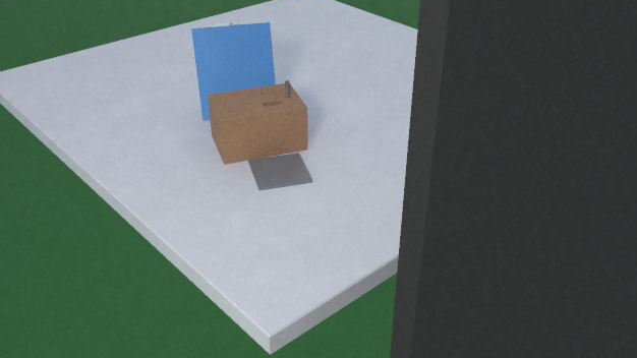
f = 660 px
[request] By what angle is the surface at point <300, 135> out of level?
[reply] 90 deg.
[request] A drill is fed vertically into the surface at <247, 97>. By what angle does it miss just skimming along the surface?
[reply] 90 deg.
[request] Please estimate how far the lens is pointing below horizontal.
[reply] 33 deg.
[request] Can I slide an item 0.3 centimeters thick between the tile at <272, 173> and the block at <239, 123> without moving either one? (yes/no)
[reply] Yes.
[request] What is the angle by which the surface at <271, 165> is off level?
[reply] 0 deg.
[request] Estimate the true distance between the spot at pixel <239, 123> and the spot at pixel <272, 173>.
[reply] 8.7 centimeters.
